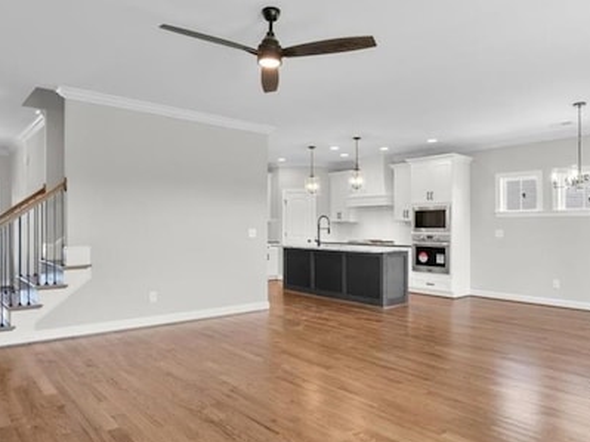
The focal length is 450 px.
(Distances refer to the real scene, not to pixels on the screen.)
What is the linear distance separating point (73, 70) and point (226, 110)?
1914 millimetres

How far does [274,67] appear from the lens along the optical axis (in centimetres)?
304

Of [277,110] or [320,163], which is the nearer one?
[277,110]

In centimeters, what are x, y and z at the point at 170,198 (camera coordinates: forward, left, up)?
(569, 157, 29)

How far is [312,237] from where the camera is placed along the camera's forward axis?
10.9 metres

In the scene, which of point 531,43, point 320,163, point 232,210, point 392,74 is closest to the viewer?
point 531,43

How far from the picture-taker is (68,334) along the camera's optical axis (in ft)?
16.2

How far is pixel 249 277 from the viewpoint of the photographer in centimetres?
650

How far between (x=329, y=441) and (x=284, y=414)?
45 centimetres

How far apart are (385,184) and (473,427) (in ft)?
22.2

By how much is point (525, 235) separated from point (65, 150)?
22.8ft

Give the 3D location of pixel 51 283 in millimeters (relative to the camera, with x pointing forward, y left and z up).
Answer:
(5032, 2713, -685)

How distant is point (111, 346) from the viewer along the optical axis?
4627mm

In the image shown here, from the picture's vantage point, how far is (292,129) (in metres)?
6.85

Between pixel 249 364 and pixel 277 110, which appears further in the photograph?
pixel 277 110

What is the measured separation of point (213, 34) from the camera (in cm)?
345

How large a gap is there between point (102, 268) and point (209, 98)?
229 centimetres

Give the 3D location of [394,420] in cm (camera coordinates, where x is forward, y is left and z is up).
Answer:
(295, -64, -128)

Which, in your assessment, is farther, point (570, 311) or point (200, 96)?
point (570, 311)

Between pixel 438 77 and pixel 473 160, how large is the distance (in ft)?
13.7

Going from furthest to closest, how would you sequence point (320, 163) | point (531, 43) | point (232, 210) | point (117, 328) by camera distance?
point (320, 163) > point (232, 210) > point (117, 328) > point (531, 43)

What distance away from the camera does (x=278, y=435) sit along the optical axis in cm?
274

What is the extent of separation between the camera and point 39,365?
4.01 metres
